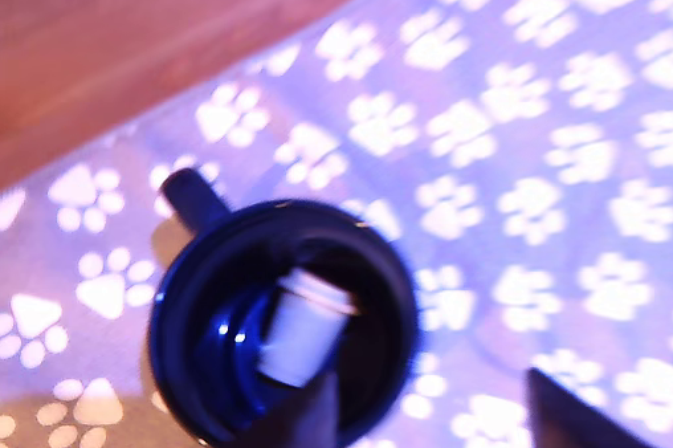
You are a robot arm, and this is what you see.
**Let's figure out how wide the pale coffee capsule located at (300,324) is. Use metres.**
0.025 metres

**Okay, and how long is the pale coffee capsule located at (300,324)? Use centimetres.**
3.9 centimetres

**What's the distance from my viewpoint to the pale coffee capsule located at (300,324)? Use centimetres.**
21.3 centimetres

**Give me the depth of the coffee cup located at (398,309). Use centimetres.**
18.7 centimetres

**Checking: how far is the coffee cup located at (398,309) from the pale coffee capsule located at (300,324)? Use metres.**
0.044 metres

